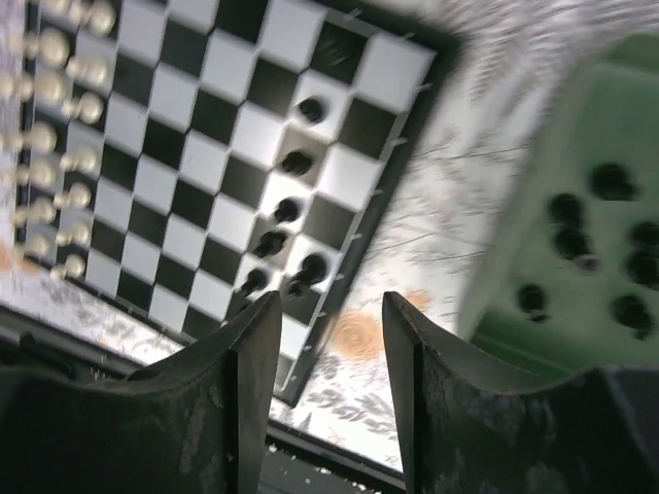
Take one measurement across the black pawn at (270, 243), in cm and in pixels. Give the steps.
Real size ≈ 1.9 cm
Edges: (264, 256), (277, 231)
Size in the image = √((277 − 264)² + (256 − 231)²) = 28 px
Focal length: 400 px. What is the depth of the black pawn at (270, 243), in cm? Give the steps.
Depth = focal length × real size / size in the image = 400 × 1.9 / 28 = 27.1 cm
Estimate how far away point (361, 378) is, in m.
0.311
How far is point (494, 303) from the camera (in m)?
0.261
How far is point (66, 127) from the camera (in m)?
0.293
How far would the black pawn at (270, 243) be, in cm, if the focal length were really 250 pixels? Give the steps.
Depth = focal length × real size / size in the image = 250 × 1.9 / 28 = 17.0 cm
